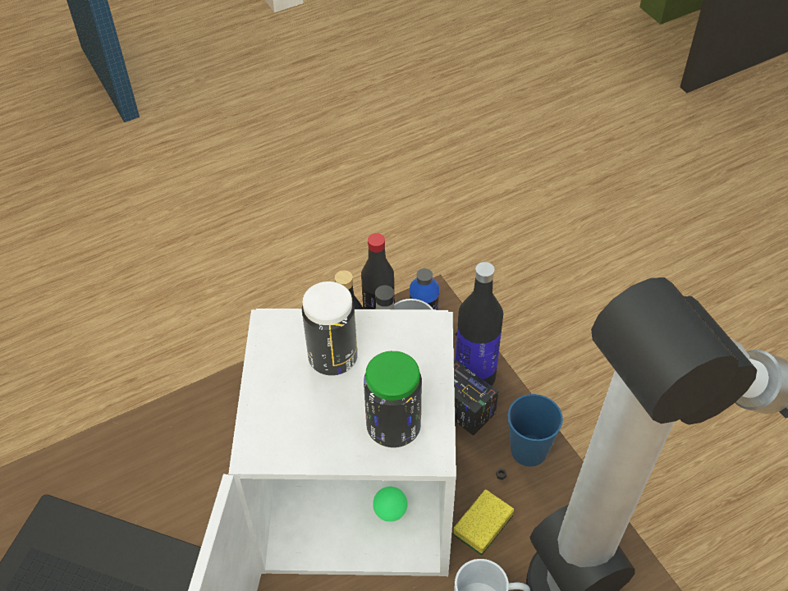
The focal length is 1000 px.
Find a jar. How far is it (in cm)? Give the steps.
Pixel: (330, 328)
Edges: (305, 331), (354, 325)
Apparent size = √((354 − 305)² + (331 − 325)²) = 49 px
Actual size ≈ 6.8 cm
Depth = focal length × actual size / apparent size = 1000 × 6.8 / 49 = 138.8 cm
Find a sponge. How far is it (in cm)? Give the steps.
Pixel: (483, 522)
Edges: (466, 543), (500, 500)
Apparent size = √((500 − 466)² + (543 − 500)²) = 55 px
Actual size ≈ 9.4 cm
Depth = focal length × actual size / apparent size = 1000 × 9.4 / 55 = 170.9 cm
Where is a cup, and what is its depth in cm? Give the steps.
Pixel: (533, 424)
Edges: (535, 394), (535, 465)
Apparent size = 465 − 394 = 71 px
Actual size ≈ 12.3 cm
Depth = focal length × actual size / apparent size = 1000 × 12.3 / 71 = 173.2 cm
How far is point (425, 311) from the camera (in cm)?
150.7
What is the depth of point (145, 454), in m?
1.73
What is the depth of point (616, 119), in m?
3.31
